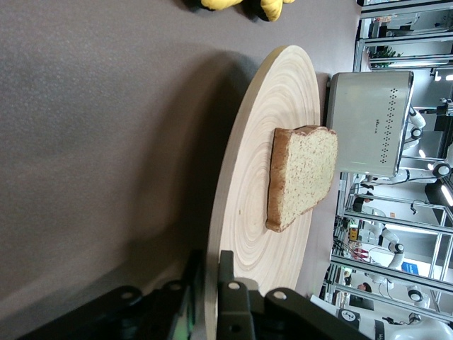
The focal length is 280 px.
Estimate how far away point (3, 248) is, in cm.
9.7
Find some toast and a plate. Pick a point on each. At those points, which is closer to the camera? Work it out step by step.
Toast: at (301, 177), depth ≈ 32.2 cm
Plate: at (248, 212), depth ≈ 26.0 cm
Compare the depths: 26.0 < 32.2
Closer to the camera: plate
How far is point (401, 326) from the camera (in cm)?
74.1
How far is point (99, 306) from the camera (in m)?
0.104
